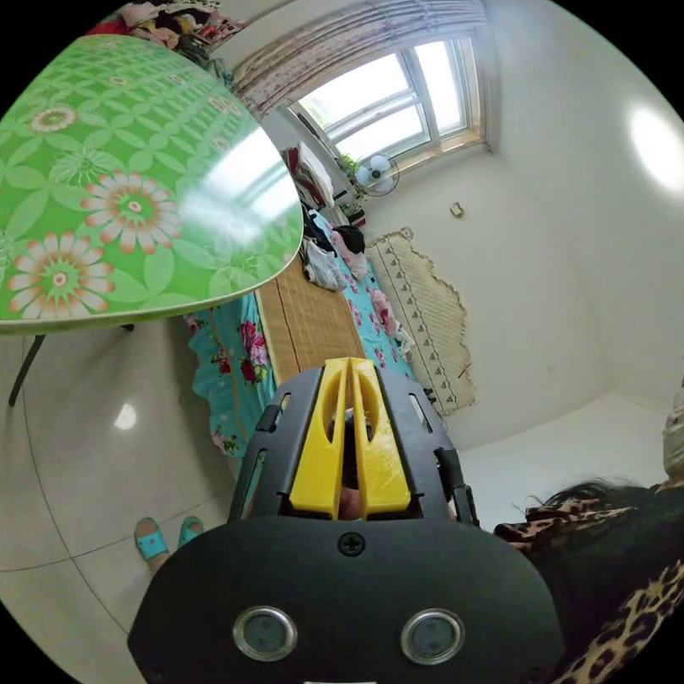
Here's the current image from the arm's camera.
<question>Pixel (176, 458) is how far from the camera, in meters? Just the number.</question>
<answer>0.74</answer>
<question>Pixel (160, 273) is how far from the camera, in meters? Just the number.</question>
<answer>0.14</answer>
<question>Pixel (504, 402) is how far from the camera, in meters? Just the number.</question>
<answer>1.98</answer>
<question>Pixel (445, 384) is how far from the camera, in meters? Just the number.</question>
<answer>2.15</answer>
